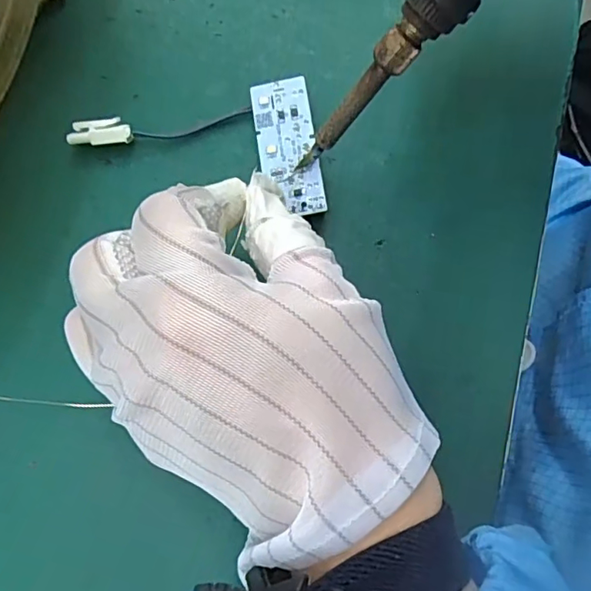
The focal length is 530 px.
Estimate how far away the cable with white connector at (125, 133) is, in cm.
22.8
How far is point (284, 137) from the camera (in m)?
0.22
